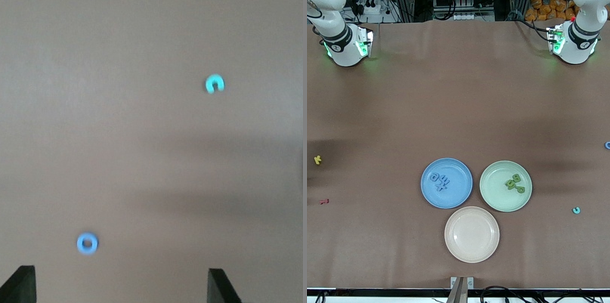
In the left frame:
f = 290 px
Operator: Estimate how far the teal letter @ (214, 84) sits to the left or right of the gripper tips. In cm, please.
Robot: right 11.7 centimeters
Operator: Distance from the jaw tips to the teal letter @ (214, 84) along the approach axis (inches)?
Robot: approx. 10.8 inches
